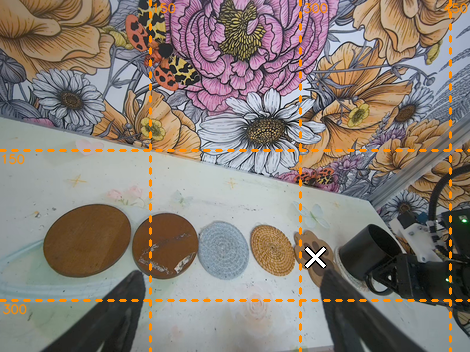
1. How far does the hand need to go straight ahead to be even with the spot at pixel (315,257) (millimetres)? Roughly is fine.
Approx. 259 mm.
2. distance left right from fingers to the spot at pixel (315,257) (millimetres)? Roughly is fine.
191 mm to the right.
